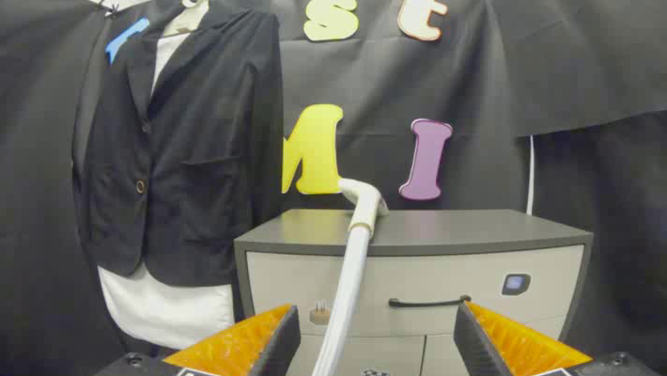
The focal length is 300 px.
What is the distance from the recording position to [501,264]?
363mm

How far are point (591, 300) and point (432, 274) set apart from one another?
0.688 meters

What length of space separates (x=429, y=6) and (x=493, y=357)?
1233 mm

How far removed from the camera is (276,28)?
0.554 m

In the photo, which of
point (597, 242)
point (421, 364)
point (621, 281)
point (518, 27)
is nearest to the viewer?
point (421, 364)

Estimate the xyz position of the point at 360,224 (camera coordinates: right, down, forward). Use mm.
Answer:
(34, 54, 388)

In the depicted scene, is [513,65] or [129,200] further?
[513,65]

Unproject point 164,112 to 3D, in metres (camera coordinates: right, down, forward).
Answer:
(-0.326, -0.160, 0.491)

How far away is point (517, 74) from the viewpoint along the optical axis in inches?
32.59

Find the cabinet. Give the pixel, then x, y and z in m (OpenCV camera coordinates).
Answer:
[431, 233], at (0.148, 0.080, 0.439)

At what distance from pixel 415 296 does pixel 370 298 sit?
0.062 metres

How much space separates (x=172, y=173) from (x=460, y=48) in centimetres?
101.7

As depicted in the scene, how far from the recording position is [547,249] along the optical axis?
35.3cm

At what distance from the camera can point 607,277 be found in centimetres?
53.1

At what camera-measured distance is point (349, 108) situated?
0.960 meters

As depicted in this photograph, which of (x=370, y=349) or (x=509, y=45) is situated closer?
(x=370, y=349)

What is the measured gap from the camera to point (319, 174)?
0.972 m

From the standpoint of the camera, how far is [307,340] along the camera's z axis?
39.9cm
